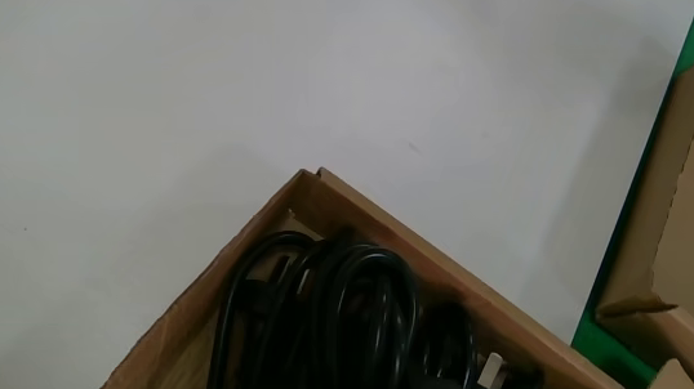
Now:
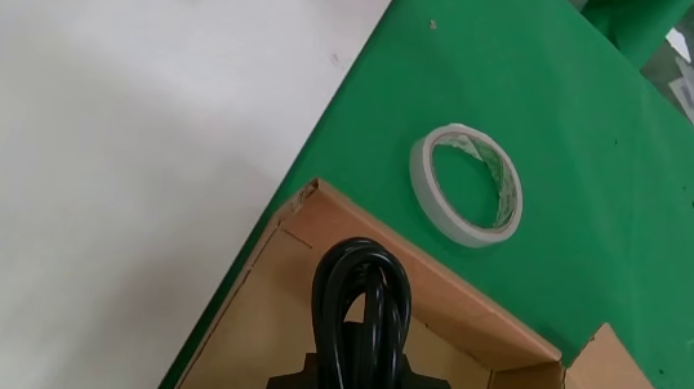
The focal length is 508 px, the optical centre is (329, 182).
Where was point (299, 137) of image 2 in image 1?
[682, 31]
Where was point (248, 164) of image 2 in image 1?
[656, 45]
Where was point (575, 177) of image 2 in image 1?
out of view
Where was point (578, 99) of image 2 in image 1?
out of view
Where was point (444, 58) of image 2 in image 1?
out of view
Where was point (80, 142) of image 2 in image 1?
[569, 24]
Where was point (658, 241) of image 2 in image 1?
out of view
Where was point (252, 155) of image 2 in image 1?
[657, 40]
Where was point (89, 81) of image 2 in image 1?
out of view
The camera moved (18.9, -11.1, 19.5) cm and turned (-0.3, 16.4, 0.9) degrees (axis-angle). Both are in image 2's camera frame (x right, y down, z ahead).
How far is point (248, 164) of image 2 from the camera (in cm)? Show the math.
Match in image 1: (656, 45)
Lens distortion: small
Corrected for the turn = (656, 45) rotated by (0.3, -16.4, -0.9) degrees = (477, 56)
Parallax in x = 477 - 248 = 229 px
Pixels from centre = 477 - 329 = 148 px
Depth = (focal length * move right - pixels from centre * move ahead) / parallax = (508 * 18.9 - 148 * 19.5) / 229 = (9601.2 - 2886) / 229 = 6715.2 / 229 = 29.3 cm
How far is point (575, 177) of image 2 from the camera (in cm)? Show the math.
Match in image 1: out of view, so can't triangulate
Depth by eye ≈ 44.6 cm
